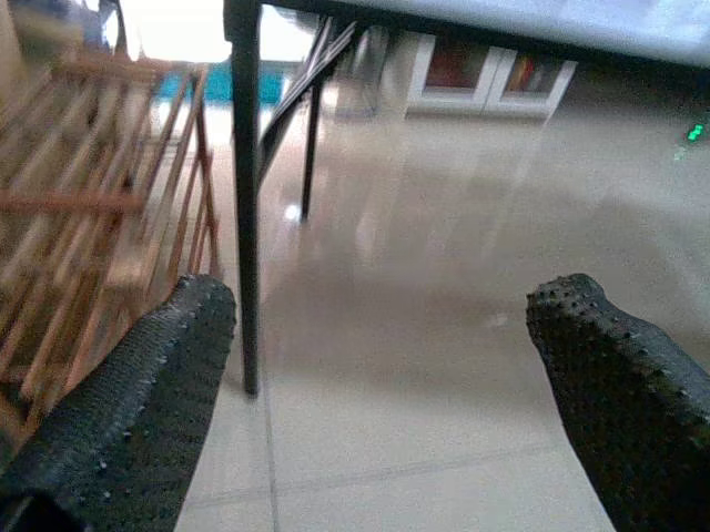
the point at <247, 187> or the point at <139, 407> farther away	point at <247, 187>
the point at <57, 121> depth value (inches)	24.2
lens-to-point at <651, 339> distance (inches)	2.8
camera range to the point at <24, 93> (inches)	24.1
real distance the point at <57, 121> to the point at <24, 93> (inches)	2.2
